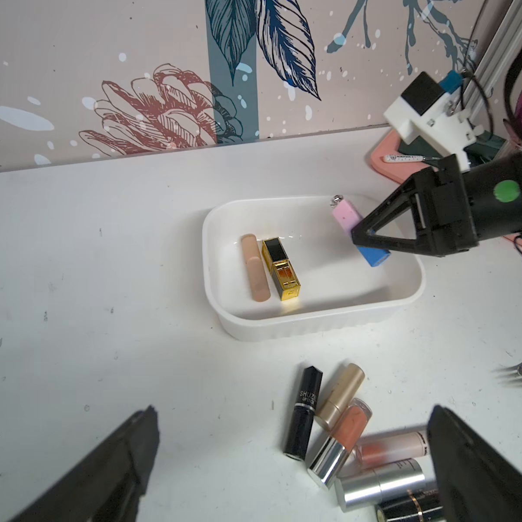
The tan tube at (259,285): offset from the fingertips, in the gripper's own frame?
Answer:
left by 40 millimetres, down by 101 millimetres, forward by 235 millimetres
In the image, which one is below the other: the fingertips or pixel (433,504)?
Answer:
pixel (433,504)
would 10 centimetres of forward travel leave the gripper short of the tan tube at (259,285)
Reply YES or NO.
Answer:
YES
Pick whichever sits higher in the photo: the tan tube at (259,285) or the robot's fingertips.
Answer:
the tan tube at (259,285)
